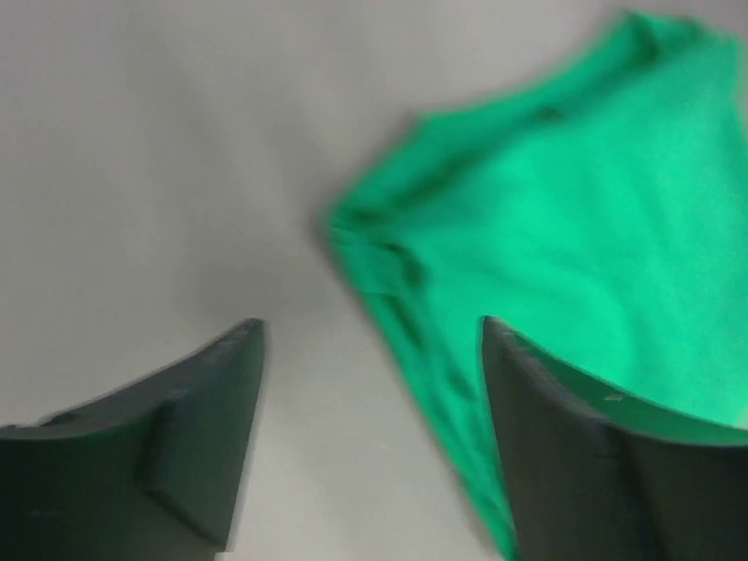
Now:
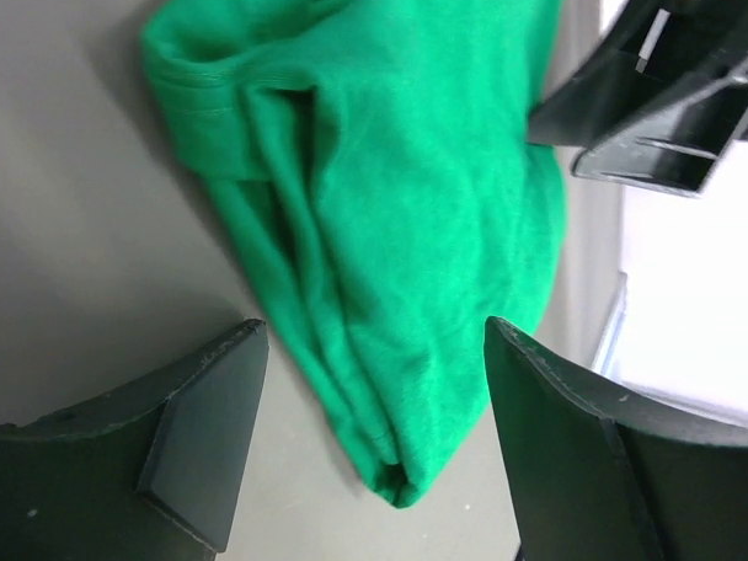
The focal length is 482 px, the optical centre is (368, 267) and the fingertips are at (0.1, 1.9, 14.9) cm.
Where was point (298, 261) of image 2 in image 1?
[423, 350]
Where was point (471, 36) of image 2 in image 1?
[600, 176]
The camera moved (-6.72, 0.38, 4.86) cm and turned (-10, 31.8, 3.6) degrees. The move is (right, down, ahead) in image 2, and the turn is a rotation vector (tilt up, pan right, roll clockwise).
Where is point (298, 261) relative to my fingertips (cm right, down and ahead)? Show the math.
Same point in image 1: (423, 350)
Lens distortion: small
Without the rotation = (423, 350) rotated by (10, -31.8, -3.6) degrees = (144, 272)
Shift in x = 144 - 298 = -154 px
Pixels from centre = 144 - 368 = -224 px
Depth = (focal length * move right - pixels from centre * move ahead) / shift = (482 * (-6.72) - (-224) * 4.86) / (-154) = (-3239.04 - (-1088.64)) / (-154) = -2150.4 / (-154) = 14.0 cm
Right of the camera = (x - centre x) * depth / focal length = (298 - 368) * 14.0 / 482 = -2.0 cm
Down from the camera = (y - centre y) * depth / focal length = (261 - 267) * 14.0 / 482 = -0.2 cm
Offset = (right, down, depth) - fingertips = (-2.0, -0.2, 14.0) - (0.1, 1.9, 14.9) = (-2.1, -2.1, -0.9) cm
Would closing now pinch that exact spot? no
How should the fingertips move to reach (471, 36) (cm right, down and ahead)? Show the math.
Same point in image 1: (600, 176)
Lens distortion: small
Without the rotation = (600, 176) rotated by (10, -31.8, -3.6) degrees = (312, 91)
Shift in x = 312 - 471 = -159 px
Pixels from centre = 312 - 368 = -56 px
Depth = (focal length * move right - pixels from centre * move ahead) / shift = (482 * (-6.72) - (-56) * 4.86) / (-159) = (-3239.04 - (-272.16)) / (-159) = -2966.88 / (-159) = 18.7 cm
Right of the camera: about 4.1 cm
Down from the camera: about -9.1 cm
Offset = (right, down, depth) - fingertips = (4.1, -9.1, 18.7) - (0.1, 1.9, 14.9) = (4.0, -11.0, 3.8) cm
Would closing now pinch that exact spot? no
